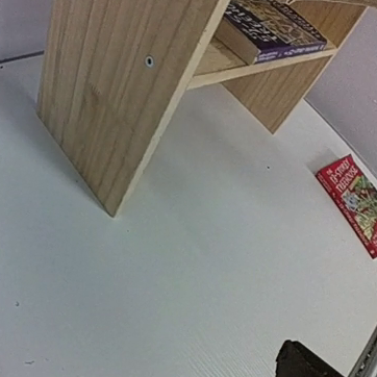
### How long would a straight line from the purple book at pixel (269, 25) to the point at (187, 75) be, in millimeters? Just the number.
172

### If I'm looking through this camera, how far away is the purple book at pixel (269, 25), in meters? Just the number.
0.373

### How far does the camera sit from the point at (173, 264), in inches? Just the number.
16.7

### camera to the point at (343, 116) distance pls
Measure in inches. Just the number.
32.3

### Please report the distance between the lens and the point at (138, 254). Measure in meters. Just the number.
0.411

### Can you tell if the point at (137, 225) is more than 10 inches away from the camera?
Yes

